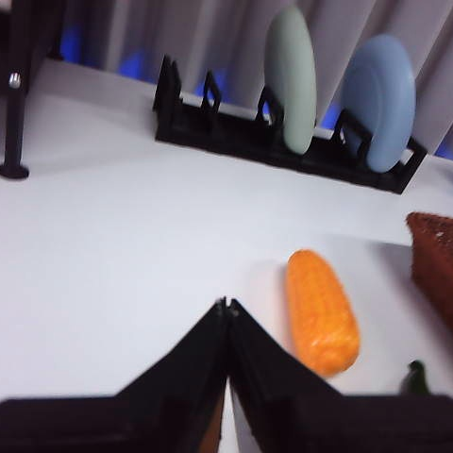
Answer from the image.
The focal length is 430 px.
From this view, does the ridged orange-yellow corn appear wider than 7.1 cm?
a) Yes b) No
b) No
Is it left or right that the ridged orange-yellow corn needs to move in order to be horizontally centred in the image?
a) left b) right
a) left
